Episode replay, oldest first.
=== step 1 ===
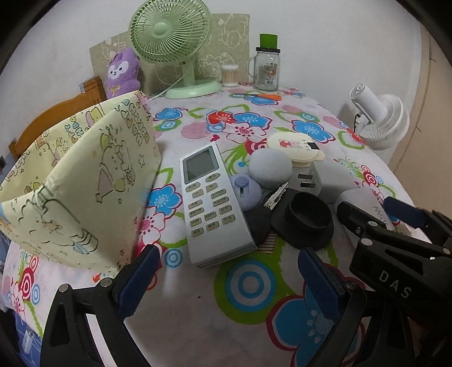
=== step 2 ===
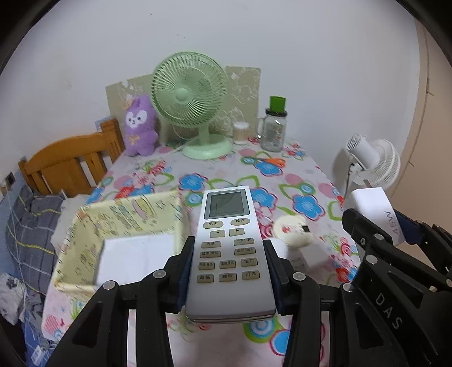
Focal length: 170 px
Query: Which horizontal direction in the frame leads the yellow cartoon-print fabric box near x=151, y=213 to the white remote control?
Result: right
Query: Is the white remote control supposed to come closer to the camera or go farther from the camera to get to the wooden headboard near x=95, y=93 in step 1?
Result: farther
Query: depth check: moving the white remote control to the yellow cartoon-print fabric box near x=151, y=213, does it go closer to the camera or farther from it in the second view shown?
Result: farther
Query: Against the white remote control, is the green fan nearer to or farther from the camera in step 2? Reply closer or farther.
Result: farther
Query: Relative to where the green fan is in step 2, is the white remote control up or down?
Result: down
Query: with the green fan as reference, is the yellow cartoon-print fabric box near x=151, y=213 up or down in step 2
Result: down
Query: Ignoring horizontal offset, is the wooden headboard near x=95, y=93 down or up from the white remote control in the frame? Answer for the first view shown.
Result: up
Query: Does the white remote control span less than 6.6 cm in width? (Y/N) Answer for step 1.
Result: Y
